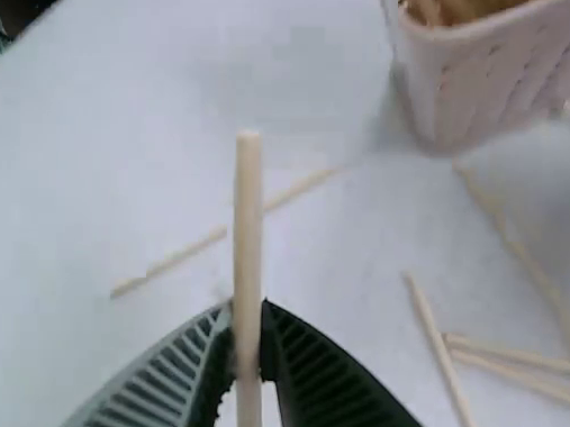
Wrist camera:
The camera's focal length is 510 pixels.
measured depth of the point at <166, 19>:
14.6 inches
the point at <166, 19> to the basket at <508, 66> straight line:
9.4 inches
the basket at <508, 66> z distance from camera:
9.6 inches
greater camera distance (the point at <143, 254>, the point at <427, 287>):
The point at <143, 254>
